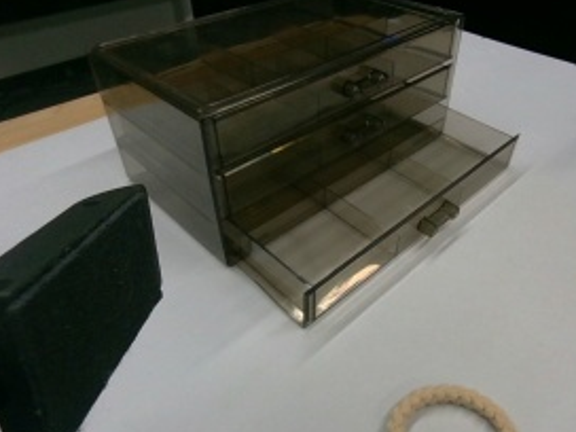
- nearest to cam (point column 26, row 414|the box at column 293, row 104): point column 26, row 414
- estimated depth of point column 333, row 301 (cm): 26.2
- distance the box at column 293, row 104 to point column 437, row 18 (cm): 15.6
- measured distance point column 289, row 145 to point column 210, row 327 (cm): 11.4
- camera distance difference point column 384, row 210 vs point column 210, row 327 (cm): 6.3
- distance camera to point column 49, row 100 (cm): 184.3
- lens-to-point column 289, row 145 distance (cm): 27.7
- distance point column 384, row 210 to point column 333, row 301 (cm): 9.3
